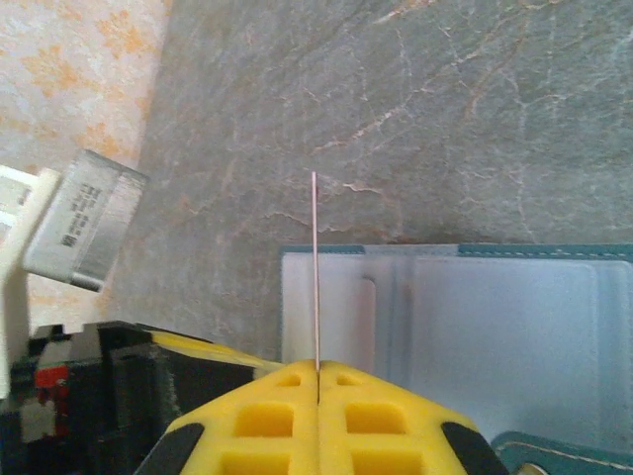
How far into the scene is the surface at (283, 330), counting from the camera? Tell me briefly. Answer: Its depth is about 0.202 m.
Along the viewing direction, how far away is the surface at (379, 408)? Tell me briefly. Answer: Roughly 0.071 m from the viewpoint.
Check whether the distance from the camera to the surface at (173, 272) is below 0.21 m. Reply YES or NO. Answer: NO.
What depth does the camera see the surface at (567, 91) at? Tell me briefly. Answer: 0.115 m or so.
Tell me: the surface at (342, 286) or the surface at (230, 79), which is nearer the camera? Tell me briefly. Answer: The surface at (342, 286) is nearer the lens.
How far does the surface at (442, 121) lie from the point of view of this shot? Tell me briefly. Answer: Around 0.146 m.
